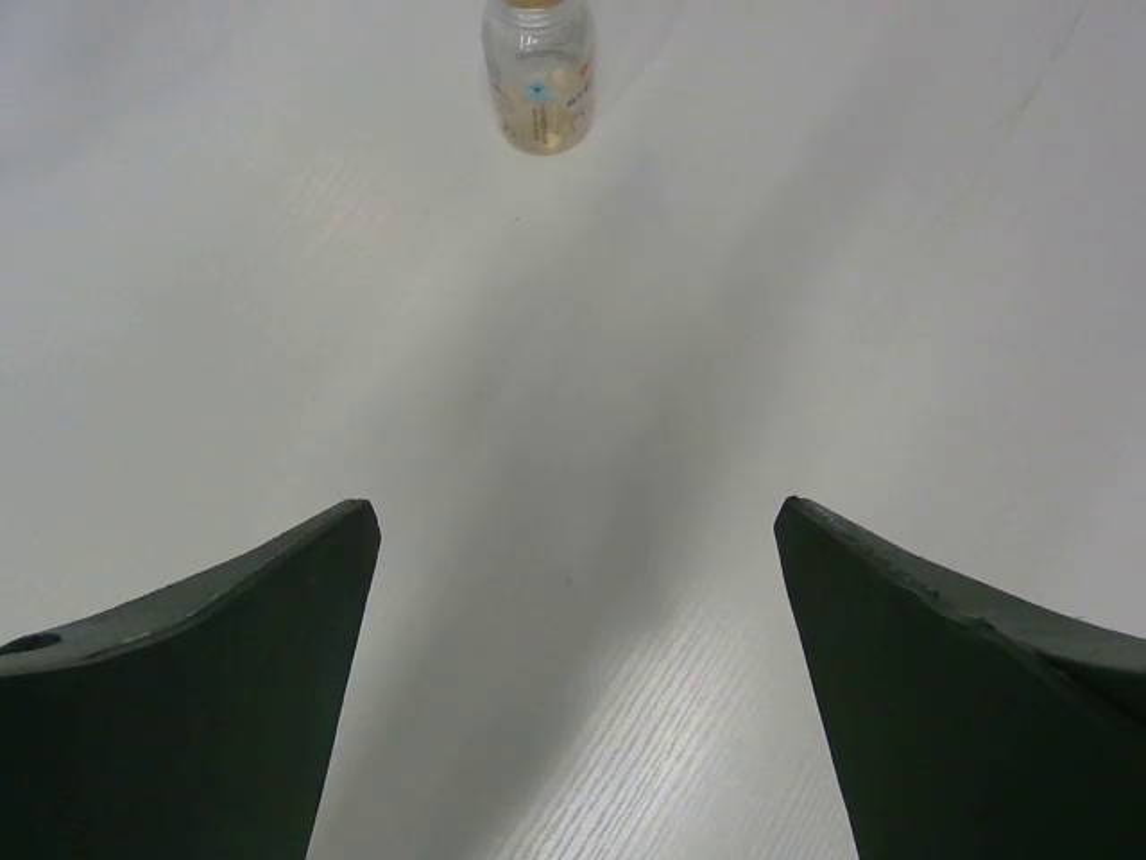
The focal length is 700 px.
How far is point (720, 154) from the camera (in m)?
0.36
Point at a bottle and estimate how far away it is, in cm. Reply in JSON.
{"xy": [539, 40], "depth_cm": 29.2}
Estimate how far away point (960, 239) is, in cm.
35.2
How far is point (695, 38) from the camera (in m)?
0.38
